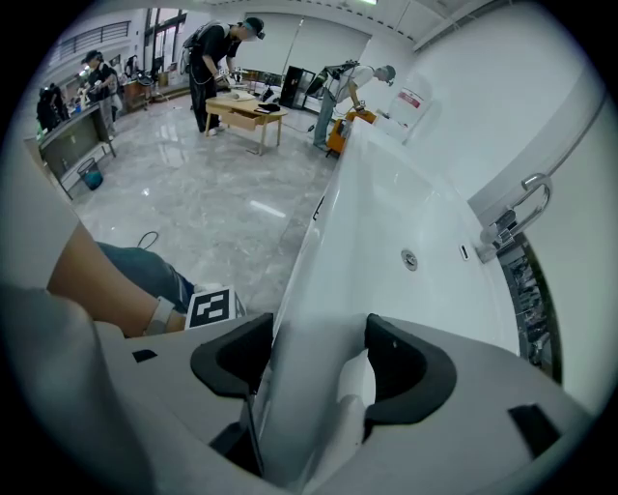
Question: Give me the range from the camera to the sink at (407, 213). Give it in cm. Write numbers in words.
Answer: forty-six centimetres

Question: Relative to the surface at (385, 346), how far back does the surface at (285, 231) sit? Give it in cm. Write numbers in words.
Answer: ninety-five centimetres

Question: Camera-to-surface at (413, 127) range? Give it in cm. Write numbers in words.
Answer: ninety centimetres

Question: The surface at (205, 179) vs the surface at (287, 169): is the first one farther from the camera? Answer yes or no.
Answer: no

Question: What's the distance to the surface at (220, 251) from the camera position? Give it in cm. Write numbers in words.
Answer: eighty-one centimetres

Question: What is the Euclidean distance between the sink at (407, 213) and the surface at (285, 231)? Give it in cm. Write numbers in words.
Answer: seventy-seven centimetres

